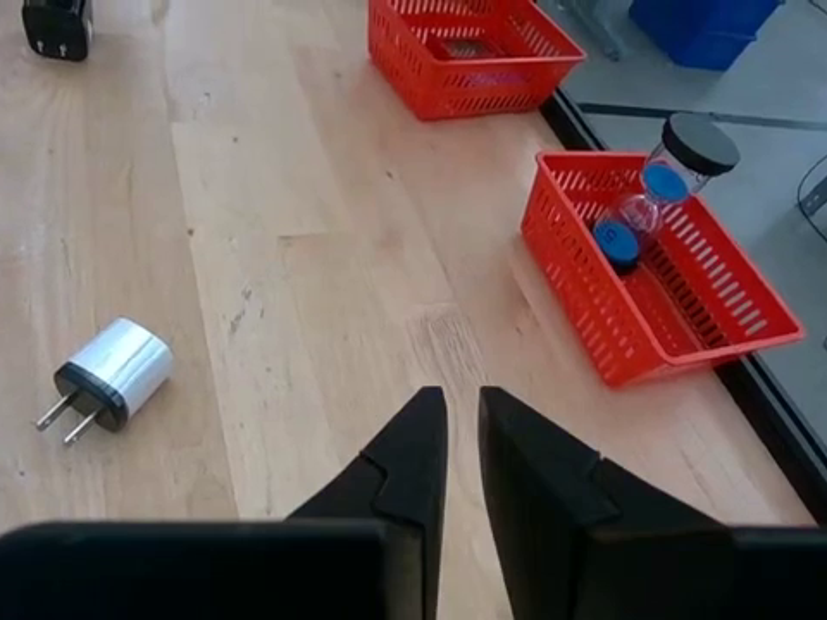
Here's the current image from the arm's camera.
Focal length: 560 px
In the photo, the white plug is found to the left of the gripper.
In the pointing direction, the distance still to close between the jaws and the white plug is 0.097 m.
